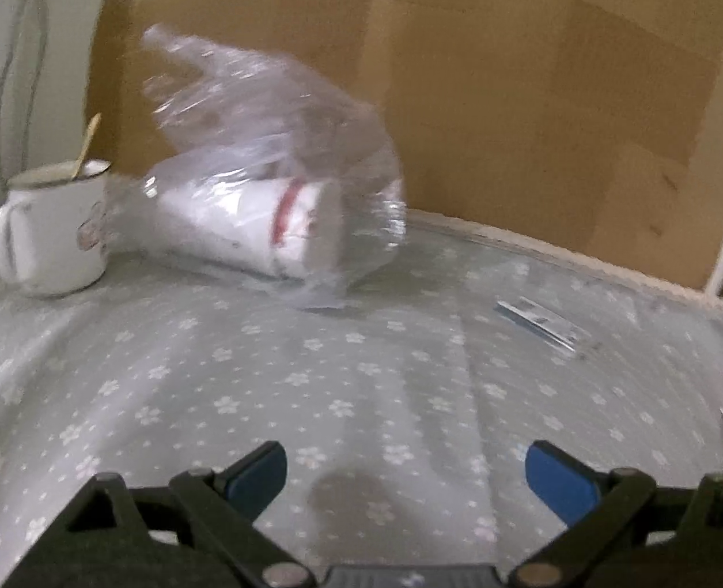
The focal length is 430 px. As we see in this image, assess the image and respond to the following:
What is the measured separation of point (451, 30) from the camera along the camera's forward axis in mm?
326

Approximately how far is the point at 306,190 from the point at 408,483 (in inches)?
8.20

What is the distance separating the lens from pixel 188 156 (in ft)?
0.979

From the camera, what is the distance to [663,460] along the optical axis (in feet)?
0.631

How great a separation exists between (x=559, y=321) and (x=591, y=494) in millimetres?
289

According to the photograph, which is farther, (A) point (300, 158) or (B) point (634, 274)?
(B) point (634, 274)

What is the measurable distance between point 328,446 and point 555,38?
0.379 meters

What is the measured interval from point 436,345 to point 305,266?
0.101 metres

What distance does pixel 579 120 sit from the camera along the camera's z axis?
13.66 inches

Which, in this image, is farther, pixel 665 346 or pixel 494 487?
pixel 665 346

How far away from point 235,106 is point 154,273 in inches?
5.66

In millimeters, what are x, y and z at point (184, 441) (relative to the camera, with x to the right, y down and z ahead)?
(-77, 60, 163)

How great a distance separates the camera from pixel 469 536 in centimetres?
14.1

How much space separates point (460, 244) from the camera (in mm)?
414

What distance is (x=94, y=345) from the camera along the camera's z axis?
0.208m

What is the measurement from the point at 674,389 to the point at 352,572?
33.2 centimetres

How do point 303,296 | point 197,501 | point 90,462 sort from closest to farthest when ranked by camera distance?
point 197,501 → point 90,462 → point 303,296

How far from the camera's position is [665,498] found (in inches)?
2.67

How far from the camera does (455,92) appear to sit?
1.159 ft

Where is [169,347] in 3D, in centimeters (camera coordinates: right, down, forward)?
(-10.7, 2.7, 22.1)

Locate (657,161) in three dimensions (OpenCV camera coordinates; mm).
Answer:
(295, -146, 349)

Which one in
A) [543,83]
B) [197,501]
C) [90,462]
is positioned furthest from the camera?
[543,83]

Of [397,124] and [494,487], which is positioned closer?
[494,487]
